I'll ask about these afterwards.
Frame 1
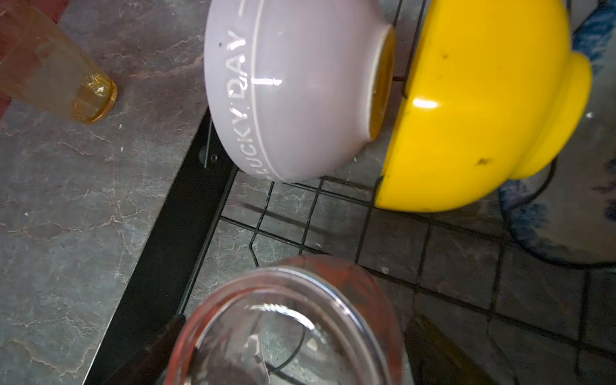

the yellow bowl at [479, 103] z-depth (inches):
3
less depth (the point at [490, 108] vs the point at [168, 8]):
point at [490, 108]
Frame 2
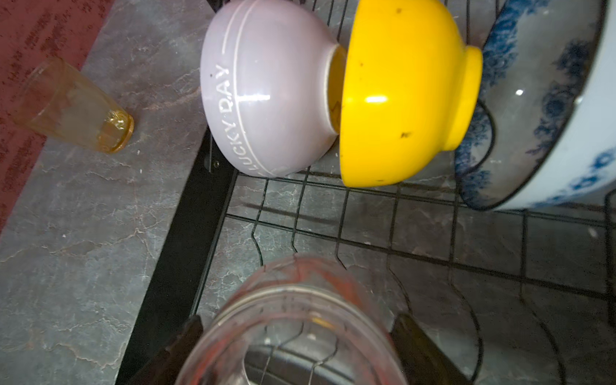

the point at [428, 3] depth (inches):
5
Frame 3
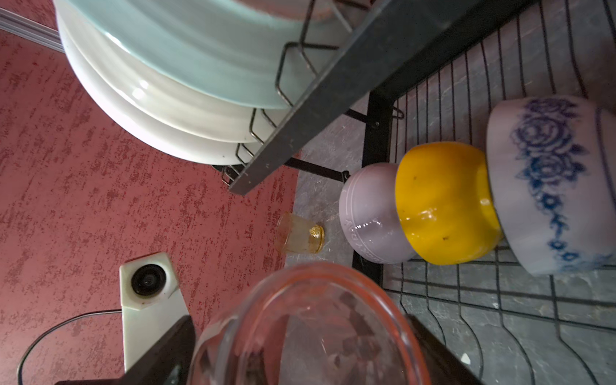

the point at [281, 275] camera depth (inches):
3
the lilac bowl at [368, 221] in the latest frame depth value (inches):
10
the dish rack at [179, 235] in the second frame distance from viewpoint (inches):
7
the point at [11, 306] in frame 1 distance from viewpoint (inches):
9
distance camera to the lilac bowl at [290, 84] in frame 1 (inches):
4
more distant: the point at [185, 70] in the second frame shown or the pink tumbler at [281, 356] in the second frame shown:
point at [185, 70] in the second frame shown
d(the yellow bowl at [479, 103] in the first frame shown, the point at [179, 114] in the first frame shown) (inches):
10
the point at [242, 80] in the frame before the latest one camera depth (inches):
5
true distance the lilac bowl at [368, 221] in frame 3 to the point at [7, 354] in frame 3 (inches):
30
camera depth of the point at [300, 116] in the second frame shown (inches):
5
